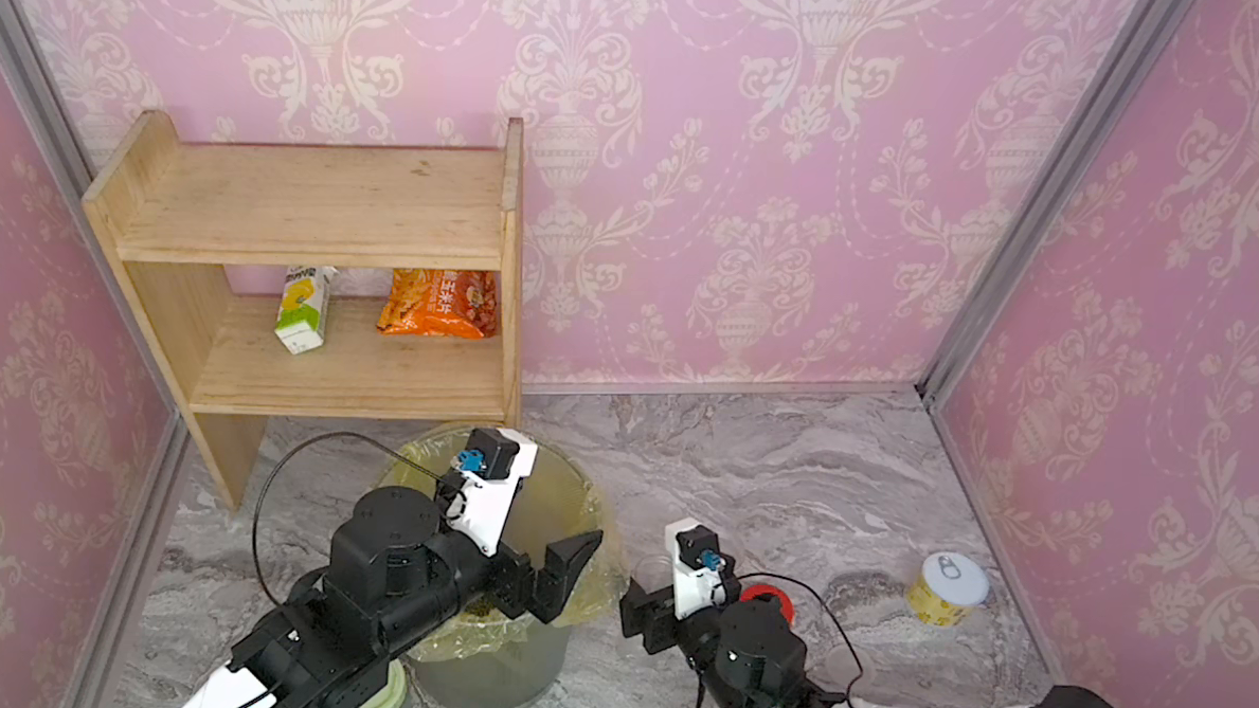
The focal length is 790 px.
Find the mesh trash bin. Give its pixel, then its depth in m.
(489, 657), 0.676 m
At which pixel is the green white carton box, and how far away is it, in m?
(301, 324), 0.941 m
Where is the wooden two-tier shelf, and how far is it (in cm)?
(216, 354), 97.9 cm
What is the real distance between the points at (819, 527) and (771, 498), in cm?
7.4
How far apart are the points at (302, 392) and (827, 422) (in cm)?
77.4
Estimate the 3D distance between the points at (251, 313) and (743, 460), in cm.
71.2
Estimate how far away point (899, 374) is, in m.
1.257
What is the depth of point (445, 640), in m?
0.679
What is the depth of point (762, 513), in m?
1.085
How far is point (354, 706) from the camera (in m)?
0.524
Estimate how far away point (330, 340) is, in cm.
99.1
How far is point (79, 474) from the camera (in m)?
1.007
